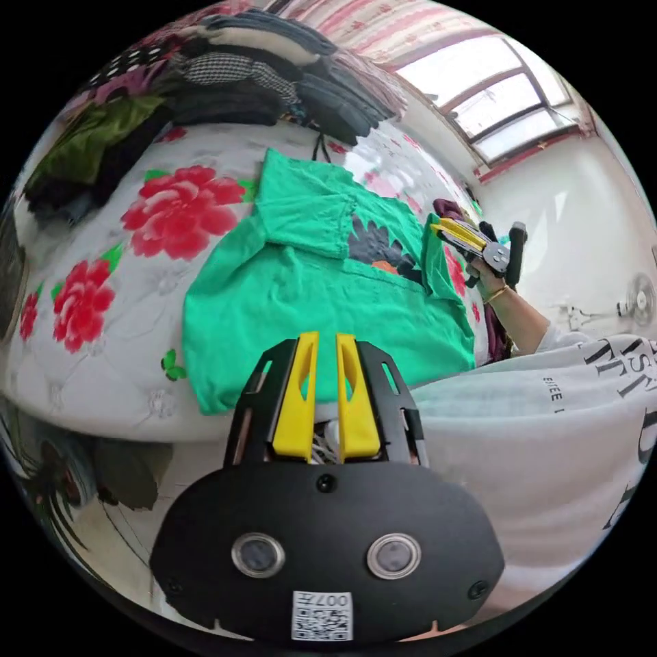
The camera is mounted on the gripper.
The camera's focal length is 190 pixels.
What depth would a depth sensor at the camera report for pixel (422,340)? About 0.333 m.
what is distance of pixel (232,234) to the camera Looks like 0.169 m.
how far is it pixel (199,203) to pixel (326,356) Best guess: 0.281 m.
From where the camera is, is pixel (257,428) the more distant one compared to pixel (199,203)? (yes/no) No.
What's the length of the vector from pixel (422,340) to pixel (257,428)? Straight line: 0.334 m.
Could you tell me how far apart pixel (420,272) and pixel (232,234) really are? They're about 0.388 m apart.
Work out how far pixel (386,295) is from the camera's viewpoint. 0.325 m, roughly.
